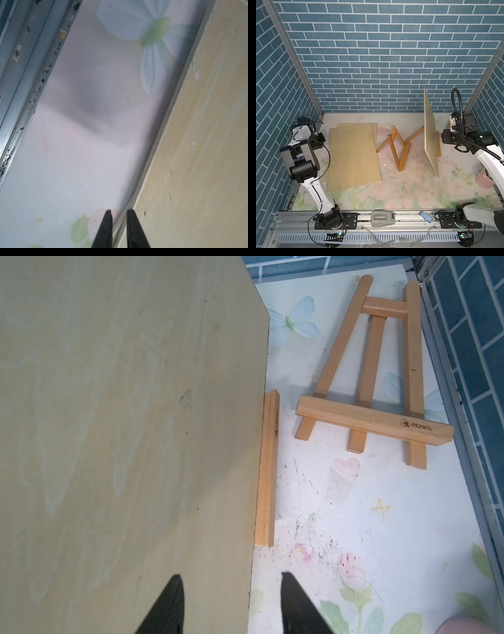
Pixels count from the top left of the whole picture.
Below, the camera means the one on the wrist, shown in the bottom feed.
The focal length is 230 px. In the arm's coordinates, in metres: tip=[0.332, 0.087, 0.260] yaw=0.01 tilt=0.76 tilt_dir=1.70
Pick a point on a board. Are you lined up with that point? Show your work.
Board: at (71, 415)
Spot straight below the gripper: (245, 545)
Error right in the picture ≈ -0.073 m
Error up in the picture ≈ 0.068 m
Picture right, in the arm's axes = (cos(yaw), sin(yaw)) = (cos(0.01), sin(0.01)) = (1.000, 0.010)
Picture up, in the arm's axes = (-sin(yaw), cos(yaw)) = (-0.010, 1.000)
Move = error right × picture right + error up × picture up = -0.073 × (1.000, 0.010) + 0.068 × (-0.010, 1.000) = (-0.074, 0.067) m
Target = tip + move = (0.332, 0.087) + (-0.074, 0.067) = (0.258, 0.154) m
Length of the move = √((-0.074)² + 0.067²) = 0.100 m
Lined up (within 0.02 m)? 0.100 ≥ 0.02, so no
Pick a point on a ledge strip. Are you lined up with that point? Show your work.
Ledge strip: at (265, 470)
Spot straight below the gripper: (245, 545)
Error right in the picture ≈ 0.028 m
Error up in the picture ≈ 0.087 m
Picture right, in the arm's axes = (cos(yaw), sin(yaw)) = (cos(0.01), sin(0.01)) = (1.000, 0.010)
Picture up, in the arm's axes = (-sin(yaw), cos(yaw)) = (-0.010, 1.000)
Move = error right × picture right + error up × picture up = 0.028 × (1.000, 0.010) + 0.087 × (-0.010, 1.000) = (0.027, 0.087) m
Target = tip + move = (0.332, 0.087) + (0.027, 0.087) = (0.359, 0.174) m
Length of the move = √(0.027² + 0.087²) = 0.091 m
Lined up (within 0.02 m)? 0.091 ≥ 0.02, so no
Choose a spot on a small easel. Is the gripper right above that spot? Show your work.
Small easel: at (372, 379)
Spot straight below the gripper: (245, 545)
Error right in the picture ≈ 0.199 m
Error up in the picture ≈ 0.224 m
Picture right, in the arm's axes = (cos(yaw), sin(yaw)) = (cos(0.01), sin(0.01)) = (1.000, 0.010)
Picture up, in the arm's axes = (-sin(yaw), cos(yaw)) = (-0.010, 1.000)
Move = error right × picture right + error up × picture up = 0.199 × (1.000, 0.010) + 0.224 × (-0.010, 1.000) = (0.197, 0.226) m
Target = tip + move = (0.332, 0.087) + (0.197, 0.226) = (0.529, 0.313) m
Length of the move = √(0.197² + 0.226²) = 0.300 m
Lined up (within 0.02 m)? 0.300 ≥ 0.02, so no
